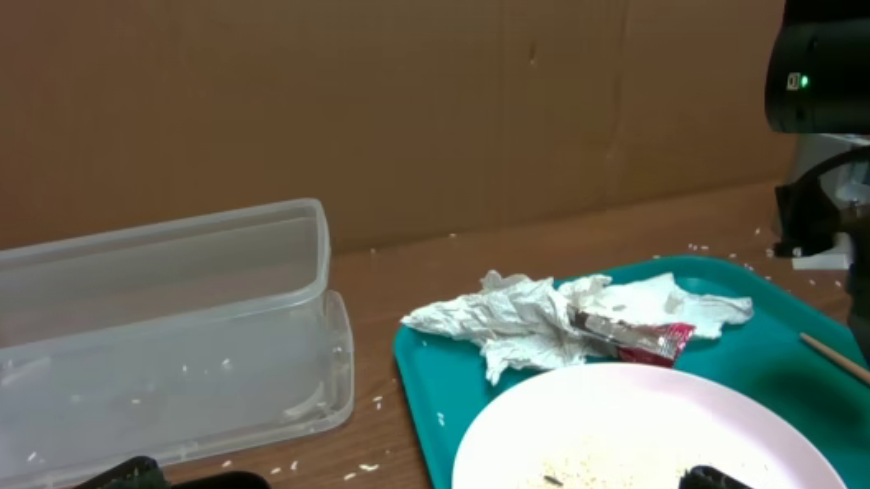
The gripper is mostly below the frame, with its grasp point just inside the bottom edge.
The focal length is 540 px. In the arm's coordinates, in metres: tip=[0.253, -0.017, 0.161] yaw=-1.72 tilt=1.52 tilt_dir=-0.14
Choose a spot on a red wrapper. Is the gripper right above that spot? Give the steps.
Red wrapper: pixel (650, 344)
Where the gripper would land: below the picture
Gap right in the picture ≈ 0.132 m
Gap up in the picture ≈ 0.218 m
Picture right, in the arm's axes = (cos(yaw), sin(yaw)) = (cos(-1.72), sin(-1.72)) = (-0.149, -0.989)
Picture up, in the arm's axes = (-sin(yaw), cos(yaw)) = (0.989, -0.149)
Move = gap right × picture right + gap up × picture up = 0.132 × (-0.149, -0.989) + 0.218 × (0.989, -0.149) = (0.196, -0.163) m
New position = tip + move = (0.253, -0.017) + (0.196, -0.163) = (0.449, -0.180) m
Distance to move = √(0.196² + (-0.163)²) = 0.255 m
Lined up (within 0.02 m)? 0.255 ≥ 0.02, so no
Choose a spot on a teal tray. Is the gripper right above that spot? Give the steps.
Teal tray: pixel (757, 361)
Where the gripper would land: below the picture
Gap right in the picture ≈ 0.213 m
Gap up in the picture ≈ 0.233 m
Picture right, in the arm's axes = (cos(yaw), sin(yaw)) = (cos(-1.72), sin(-1.72)) = (-0.149, -0.989)
Picture up, in the arm's axes = (-sin(yaw), cos(yaw)) = (0.989, -0.149)
Move = gap right × picture right + gap up × picture up = 0.213 × (-0.149, -0.989) + 0.233 × (0.989, -0.149) = (0.199, -0.245) m
New position = tip + move = (0.253, -0.017) + (0.199, -0.245) = (0.452, -0.262) m
Distance to move = √(0.199² + (-0.245)²) = 0.316 m
Lined up (within 0.02 m)? 0.316 ≥ 0.02, so no
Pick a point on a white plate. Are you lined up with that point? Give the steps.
White plate: pixel (607, 397)
Where the gripper would land: below the picture
Gap right in the picture ≈ 0.097 m
Gap up in the picture ≈ 0.193 m
Picture right, in the arm's axes = (cos(yaw), sin(yaw)) = (cos(-1.72), sin(-1.72)) = (-0.149, -0.989)
Picture up, in the arm's axes = (-sin(yaw), cos(yaw)) = (0.989, -0.149)
Move = gap right × picture right + gap up × picture up = 0.097 × (-0.149, -0.989) + 0.193 × (0.989, -0.149) = (0.176, -0.125) m
New position = tip + move = (0.253, -0.017) + (0.176, -0.125) = (0.429, -0.142) m
Distance to move = √(0.176² + (-0.125)²) = 0.216 m
Lined up (within 0.02 m)? 0.216 ≥ 0.02, so no
